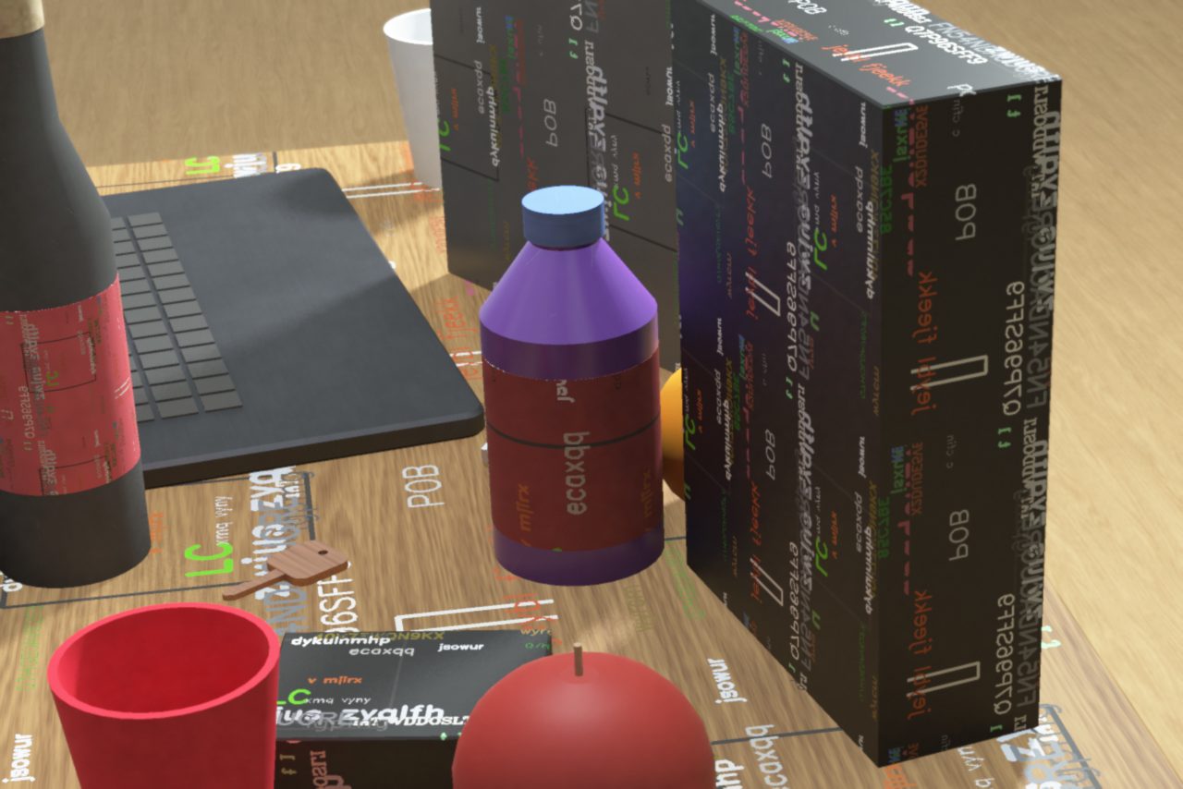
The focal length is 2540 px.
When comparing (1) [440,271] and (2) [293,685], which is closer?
(2) [293,685]

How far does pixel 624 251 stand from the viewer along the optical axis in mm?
1144

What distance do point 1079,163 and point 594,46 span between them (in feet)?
8.170

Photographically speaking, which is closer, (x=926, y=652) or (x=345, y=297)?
(x=926, y=652)

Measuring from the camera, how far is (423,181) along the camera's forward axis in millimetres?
1390

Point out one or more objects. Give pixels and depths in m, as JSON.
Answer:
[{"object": "key", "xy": [295, 568], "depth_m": 0.977}]

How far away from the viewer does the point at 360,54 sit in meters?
4.143

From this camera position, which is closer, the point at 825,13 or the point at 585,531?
the point at 825,13

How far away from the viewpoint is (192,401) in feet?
3.618

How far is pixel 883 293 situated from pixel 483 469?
325 millimetres

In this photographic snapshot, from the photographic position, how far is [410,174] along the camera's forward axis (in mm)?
1408

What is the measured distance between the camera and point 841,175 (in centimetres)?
77.9

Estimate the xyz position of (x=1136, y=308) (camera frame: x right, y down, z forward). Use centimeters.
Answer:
(65.0, -10.3, 302.9)

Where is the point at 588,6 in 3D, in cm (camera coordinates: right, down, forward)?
(-0.1, -17.0, 111.3)

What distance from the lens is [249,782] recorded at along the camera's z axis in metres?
0.760

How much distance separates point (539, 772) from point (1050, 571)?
176.5 cm

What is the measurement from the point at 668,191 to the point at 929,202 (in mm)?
350

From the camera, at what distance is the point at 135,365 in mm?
1142
